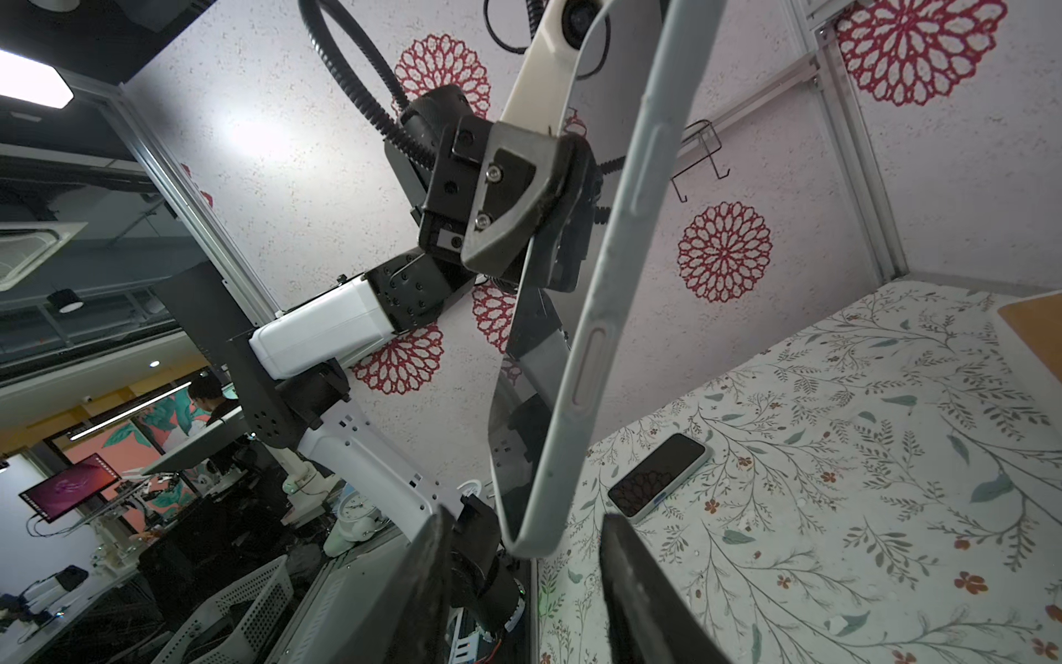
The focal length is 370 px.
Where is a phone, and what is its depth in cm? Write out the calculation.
Position in the image: (672, 462)
Edges: (645, 457), (674, 490)
Span in pixels = sqrt((674 - 645)^2 + (490 - 457)^2) = 44 px
Physical span: about 6.4 cm
Depth = focal length * physical span / span in pixels = 370 * 6.4 / 44 = 53.8 cm
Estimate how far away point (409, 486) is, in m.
0.421
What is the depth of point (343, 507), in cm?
94.0
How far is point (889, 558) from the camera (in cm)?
32.1
